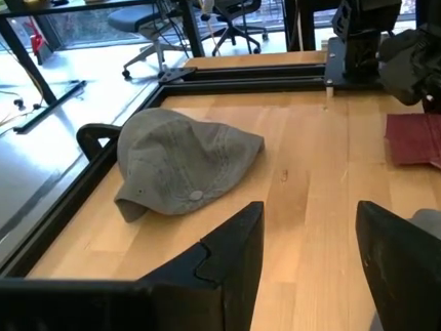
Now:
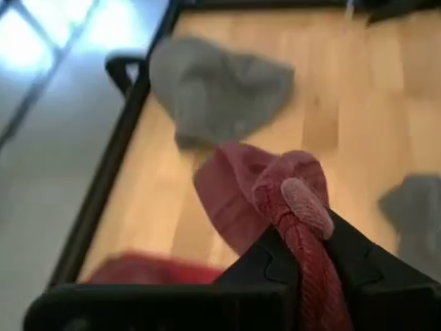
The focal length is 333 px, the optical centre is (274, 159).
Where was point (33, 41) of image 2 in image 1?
[61, 141]
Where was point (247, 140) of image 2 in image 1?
[202, 211]
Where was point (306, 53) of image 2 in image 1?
[281, 128]
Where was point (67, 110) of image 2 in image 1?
hidden
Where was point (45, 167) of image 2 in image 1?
hidden
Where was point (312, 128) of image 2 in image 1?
[277, 199]
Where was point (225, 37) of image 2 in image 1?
[204, 114]
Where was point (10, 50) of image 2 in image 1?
[39, 148]
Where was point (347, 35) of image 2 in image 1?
[326, 112]
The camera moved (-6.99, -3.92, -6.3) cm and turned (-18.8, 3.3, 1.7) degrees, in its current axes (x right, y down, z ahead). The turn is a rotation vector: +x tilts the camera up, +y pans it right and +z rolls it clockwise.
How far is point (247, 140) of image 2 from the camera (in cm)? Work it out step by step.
Match in image 1: (202, 211)
Lens distortion: small
Without the rotation = (202, 211) rotated by (18.8, -3.3, -1.7) degrees = (181, 103)
Shift in x = 181 - 247 = -66 px
Pixels from centre = 181 - 274 = -93 px
Depth = (focal length * move right - pixels from centre * move ahead) / shift = (333 * (-6.99) - (-93) * (-6.3)) / (-66) = (-2327.67 - 585.9) / (-66) = -2913.57 / (-66) = 44.1 cm
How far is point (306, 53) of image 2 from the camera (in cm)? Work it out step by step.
Match in image 1: (281, 128)
Lens distortion: small
Without the rotation = (281, 128) rotated by (18.8, -3.3, -1.7) degrees = (259, 10)
Shift in x = 259 - 306 = -47 px
Pixels from centre = 259 - 274 = -15 px
Depth = (focal length * move right - pixels from centre * move ahead) / shift = (333 * (-6.99) - (-15) * (-6.3)) / (-47) = (-2327.67 - 94.5) / (-47) = -2422.17 / (-47) = 51.5 cm
